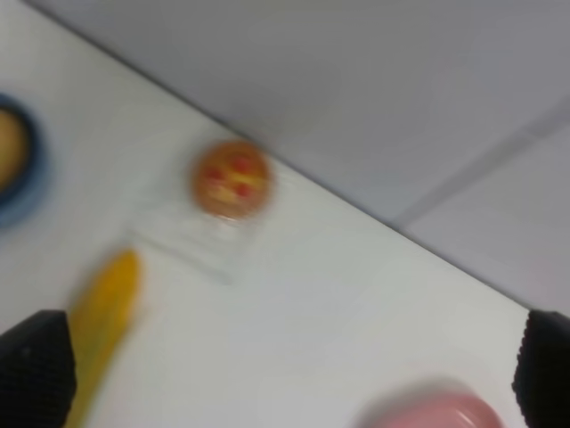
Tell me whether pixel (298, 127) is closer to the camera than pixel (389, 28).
no
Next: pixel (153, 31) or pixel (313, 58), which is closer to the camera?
pixel (313, 58)
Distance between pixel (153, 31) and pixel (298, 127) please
about 0.136m
